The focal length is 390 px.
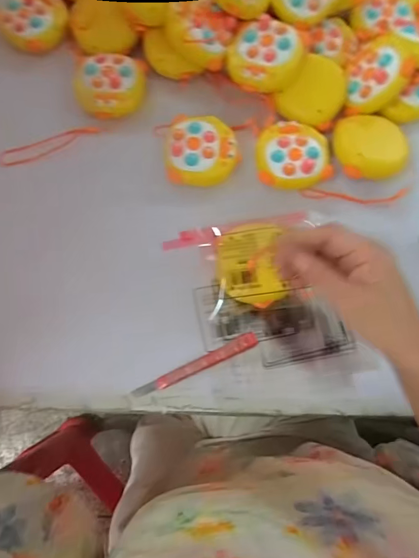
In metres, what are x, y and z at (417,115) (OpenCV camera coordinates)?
(0.256, -0.202, 0.484)

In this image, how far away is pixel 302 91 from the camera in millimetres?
460

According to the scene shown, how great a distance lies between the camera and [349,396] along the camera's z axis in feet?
1.32

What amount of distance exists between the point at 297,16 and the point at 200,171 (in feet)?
0.76

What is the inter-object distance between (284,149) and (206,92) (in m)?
0.13

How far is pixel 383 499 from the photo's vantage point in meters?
0.25

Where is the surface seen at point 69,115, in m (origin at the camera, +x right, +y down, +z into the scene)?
(-0.193, -0.227, 0.544)

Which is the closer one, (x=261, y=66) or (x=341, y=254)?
(x=341, y=254)

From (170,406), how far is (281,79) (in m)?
0.39

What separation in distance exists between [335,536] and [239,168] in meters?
0.42

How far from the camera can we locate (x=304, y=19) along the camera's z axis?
1.586 ft

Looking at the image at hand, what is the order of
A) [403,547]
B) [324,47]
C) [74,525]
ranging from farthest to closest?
[324,47] → [74,525] → [403,547]

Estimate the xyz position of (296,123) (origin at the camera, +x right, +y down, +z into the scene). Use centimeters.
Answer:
(10.4, -18.6, 46.9)

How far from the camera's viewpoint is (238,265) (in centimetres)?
40.1

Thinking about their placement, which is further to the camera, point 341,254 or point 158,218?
point 158,218

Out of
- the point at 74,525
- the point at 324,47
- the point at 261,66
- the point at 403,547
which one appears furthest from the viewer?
the point at 324,47

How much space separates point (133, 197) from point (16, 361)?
267 mm

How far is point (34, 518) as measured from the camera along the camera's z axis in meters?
0.33

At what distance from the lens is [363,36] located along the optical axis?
0.51 meters

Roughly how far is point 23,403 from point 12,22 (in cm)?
46.4

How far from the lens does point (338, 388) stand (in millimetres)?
406

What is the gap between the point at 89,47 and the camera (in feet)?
1.65

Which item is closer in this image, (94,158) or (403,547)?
(403,547)
